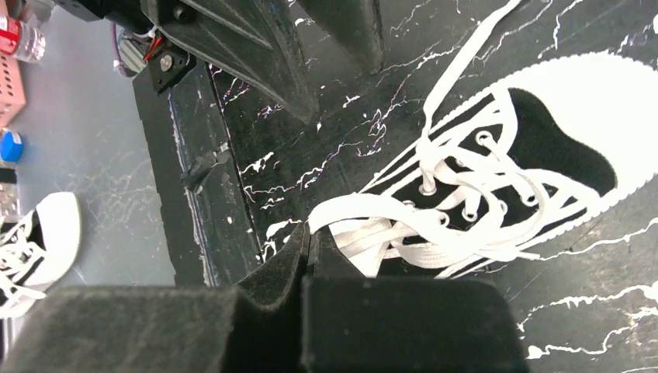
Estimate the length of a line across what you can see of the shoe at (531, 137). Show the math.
Real size ≈ 14.4 cm
Edge pixels: (417, 266), (608, 53)
Apparent size = √((608 − 417)² + (266 − 53)²) = 286 px
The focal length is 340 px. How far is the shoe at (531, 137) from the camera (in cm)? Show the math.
Distance from the camera = focal length × real size ÷ apparent size = 340 × 14.4 ÷ 286 = 17.1 cm
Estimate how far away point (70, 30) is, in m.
0.559
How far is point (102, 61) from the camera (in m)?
0.494
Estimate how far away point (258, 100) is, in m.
0.326
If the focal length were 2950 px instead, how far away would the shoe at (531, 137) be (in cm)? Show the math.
Distance from the camera = focal length × real size ÷ apparent size = 2950 × 14.4 ÷ 286 = 148.5 cm
